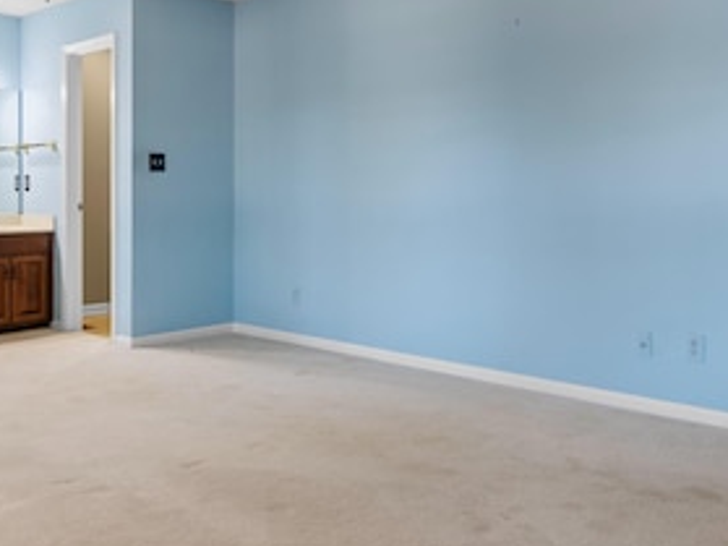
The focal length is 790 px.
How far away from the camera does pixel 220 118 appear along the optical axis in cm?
630

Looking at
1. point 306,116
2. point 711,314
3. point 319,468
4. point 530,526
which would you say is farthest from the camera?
point 306,116

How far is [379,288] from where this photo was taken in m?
5.47

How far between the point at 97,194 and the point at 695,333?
556 centimetres

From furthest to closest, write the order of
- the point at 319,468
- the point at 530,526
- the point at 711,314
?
the point at 711,314 > the point at 319,468 > the point at 530,526

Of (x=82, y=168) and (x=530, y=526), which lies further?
(x=82, y=168)

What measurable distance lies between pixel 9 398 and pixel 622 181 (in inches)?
139

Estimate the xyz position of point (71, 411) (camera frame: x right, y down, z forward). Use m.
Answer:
(-1.53, 0.70, 4.11)

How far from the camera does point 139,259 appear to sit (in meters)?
5.77

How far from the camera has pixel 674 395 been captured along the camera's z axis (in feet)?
13.6

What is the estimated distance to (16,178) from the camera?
265 inches

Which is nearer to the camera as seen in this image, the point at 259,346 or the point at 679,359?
the point at 679,359

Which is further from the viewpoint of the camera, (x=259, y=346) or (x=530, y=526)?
(x=259, y=346)

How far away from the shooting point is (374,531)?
2756 millimetres

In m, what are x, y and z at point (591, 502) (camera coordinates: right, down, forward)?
(0.81, 0.81, 3.02)

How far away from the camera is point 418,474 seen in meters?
3.30

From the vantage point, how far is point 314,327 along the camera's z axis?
19.5 feet

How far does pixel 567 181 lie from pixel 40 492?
121 inches

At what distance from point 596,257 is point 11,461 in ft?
10.0

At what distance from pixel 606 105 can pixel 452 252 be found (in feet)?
4.29

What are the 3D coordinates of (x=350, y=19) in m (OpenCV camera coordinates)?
(-0.10, -1.83, 5.47)

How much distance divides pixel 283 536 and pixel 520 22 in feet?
10.6

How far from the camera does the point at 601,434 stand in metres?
3.84
